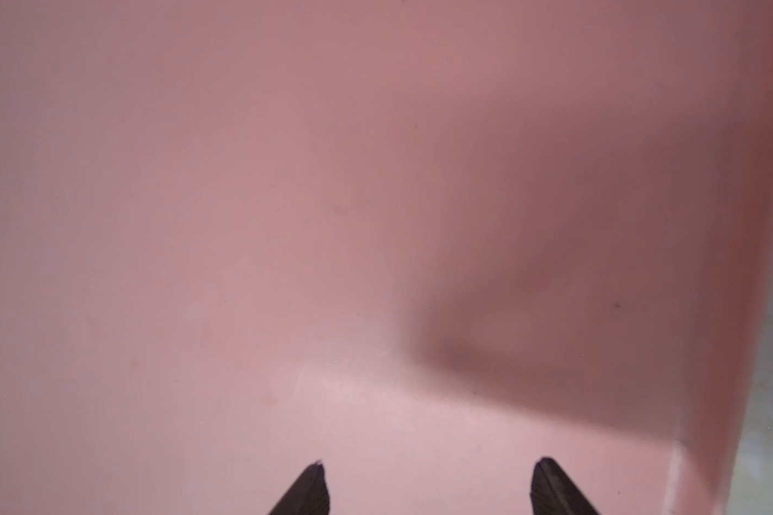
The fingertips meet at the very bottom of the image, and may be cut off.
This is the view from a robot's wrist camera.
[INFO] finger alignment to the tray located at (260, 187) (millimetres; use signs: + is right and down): (-60, -53)
